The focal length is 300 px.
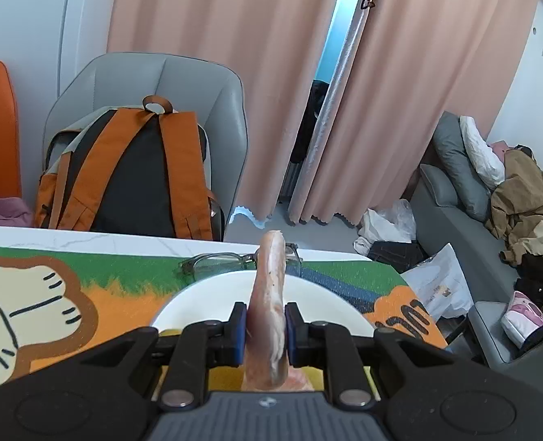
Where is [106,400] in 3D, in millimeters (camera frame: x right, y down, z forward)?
(-36, 39, 50)

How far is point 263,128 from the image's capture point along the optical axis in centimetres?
140.8

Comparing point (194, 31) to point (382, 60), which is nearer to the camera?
point (194, 31)

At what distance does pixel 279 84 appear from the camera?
1297 millimetres

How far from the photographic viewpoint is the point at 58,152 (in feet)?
1.66

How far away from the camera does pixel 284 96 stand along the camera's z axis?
1339mm

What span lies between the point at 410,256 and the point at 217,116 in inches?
56.93

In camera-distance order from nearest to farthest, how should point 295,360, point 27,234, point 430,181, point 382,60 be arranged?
1. point 295,360
2. point 27,234
3. point 382,60
4. point 430,181

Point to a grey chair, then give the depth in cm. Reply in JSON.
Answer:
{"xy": [171, 84], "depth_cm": 61.0}

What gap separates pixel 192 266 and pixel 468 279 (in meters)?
1.55

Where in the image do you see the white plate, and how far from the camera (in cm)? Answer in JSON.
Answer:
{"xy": [322, 298], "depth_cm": 28.1}

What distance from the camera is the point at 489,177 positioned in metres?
1.51

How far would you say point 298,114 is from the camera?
140.5 centimetres

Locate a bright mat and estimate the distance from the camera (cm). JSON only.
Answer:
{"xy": [16, 316], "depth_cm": 19.7}

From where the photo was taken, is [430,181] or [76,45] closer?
[76,45]

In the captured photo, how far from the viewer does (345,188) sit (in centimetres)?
176.1

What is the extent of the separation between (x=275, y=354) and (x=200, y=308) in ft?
0.46

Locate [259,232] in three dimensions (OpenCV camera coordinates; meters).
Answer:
(-0.068, 0.065, 1.653)

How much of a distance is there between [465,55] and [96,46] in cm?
193.3

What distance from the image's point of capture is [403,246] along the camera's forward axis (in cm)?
169.4
